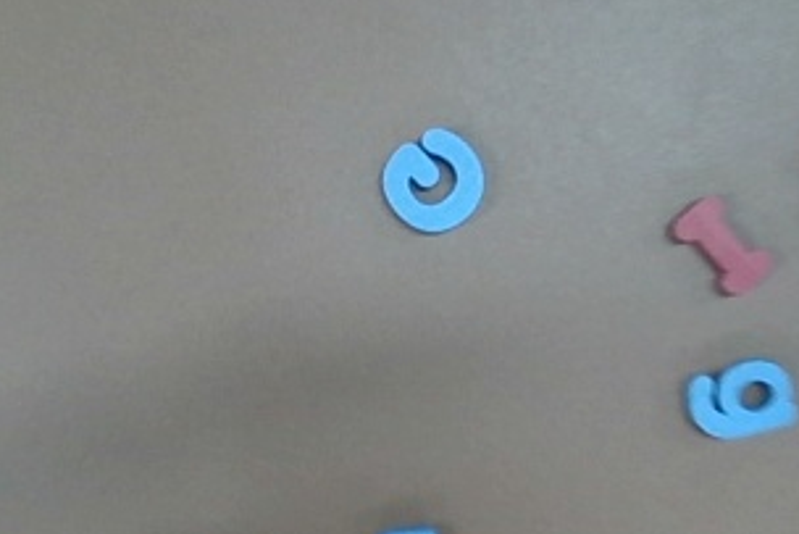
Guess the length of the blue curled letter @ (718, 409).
Roughly 0.035 m.
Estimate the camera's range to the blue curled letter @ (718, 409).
Roughly 0.344 m.
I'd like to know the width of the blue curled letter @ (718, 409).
Roughly 0.024 m.
